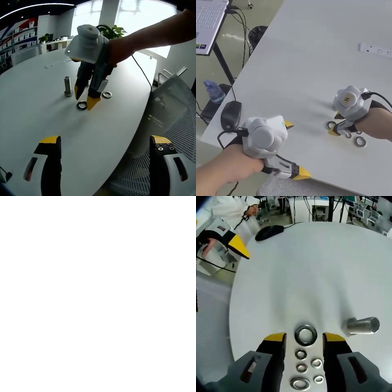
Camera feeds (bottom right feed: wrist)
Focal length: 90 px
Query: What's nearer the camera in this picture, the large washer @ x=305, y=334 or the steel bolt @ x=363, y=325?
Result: the steel bolt
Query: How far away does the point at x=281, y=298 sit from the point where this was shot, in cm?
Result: 15.5 cm
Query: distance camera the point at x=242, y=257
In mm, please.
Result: 233 mm
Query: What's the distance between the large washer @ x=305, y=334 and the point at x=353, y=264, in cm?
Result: 18.4 cm
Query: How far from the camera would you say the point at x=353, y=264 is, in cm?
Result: 16.0 cm
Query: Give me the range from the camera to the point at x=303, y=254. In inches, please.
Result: 7.4 in
